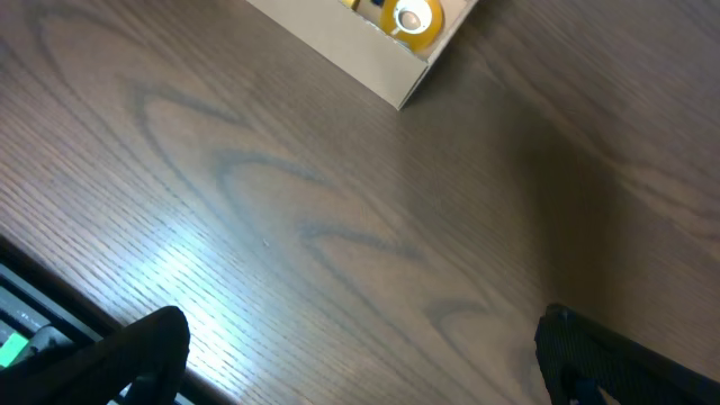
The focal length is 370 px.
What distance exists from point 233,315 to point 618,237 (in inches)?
14.53

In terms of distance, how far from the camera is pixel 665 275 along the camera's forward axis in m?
0.36

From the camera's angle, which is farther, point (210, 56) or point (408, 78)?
point (210, 56)

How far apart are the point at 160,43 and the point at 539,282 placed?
1.344 ft

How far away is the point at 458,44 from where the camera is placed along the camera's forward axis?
0.35m

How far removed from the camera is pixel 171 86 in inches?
12.60

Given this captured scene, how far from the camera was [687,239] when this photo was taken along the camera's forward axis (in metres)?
0.36

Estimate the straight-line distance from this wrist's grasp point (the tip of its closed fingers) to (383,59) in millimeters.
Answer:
219

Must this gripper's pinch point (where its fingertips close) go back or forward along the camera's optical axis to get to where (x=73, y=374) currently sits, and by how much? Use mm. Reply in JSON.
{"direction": "back", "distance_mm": 32}

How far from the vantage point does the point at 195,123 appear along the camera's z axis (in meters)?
0.32

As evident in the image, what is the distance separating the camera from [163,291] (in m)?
0.31

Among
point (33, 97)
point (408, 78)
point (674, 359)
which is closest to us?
point (408, 78)

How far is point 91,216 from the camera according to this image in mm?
307

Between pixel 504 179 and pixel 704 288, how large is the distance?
9.10 inches

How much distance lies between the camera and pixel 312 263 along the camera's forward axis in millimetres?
324

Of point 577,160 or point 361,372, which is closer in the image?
point 361,372

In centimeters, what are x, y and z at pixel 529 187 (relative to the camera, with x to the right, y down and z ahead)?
(16.5, -1.3, 34.7)

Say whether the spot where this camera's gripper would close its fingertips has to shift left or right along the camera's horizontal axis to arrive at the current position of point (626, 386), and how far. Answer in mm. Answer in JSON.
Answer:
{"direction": "right", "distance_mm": 47}

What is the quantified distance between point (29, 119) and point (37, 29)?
7.9cm

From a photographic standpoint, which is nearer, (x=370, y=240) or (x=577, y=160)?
(x=370, y=240)

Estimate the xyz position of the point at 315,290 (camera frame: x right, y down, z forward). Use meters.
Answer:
(-0.036, 0.079, 0.323)

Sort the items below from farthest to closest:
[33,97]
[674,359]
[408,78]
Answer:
[674,359], [33,97], [408,78]

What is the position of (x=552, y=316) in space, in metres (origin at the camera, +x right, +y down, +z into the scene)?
(0.047, 0.028, 0.087)

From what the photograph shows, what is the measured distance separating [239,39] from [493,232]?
0.960 feet

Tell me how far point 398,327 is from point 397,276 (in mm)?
46

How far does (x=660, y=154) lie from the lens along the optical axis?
363 millimetres

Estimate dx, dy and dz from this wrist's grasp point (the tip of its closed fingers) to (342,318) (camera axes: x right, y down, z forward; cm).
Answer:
(-1.2, 7.0, 22.9)
